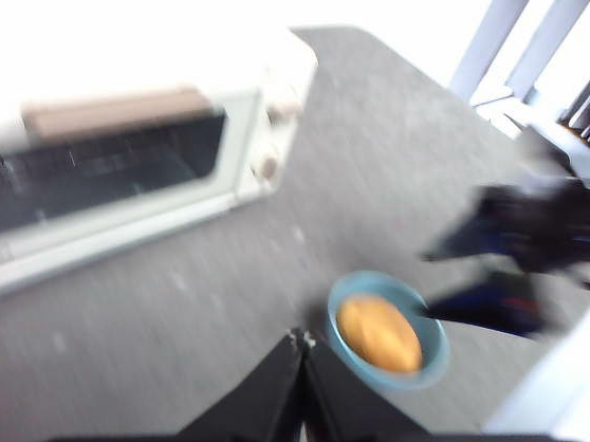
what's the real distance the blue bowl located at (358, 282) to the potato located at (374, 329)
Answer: 6.0 centimetres
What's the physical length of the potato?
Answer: 9.5 centimetres
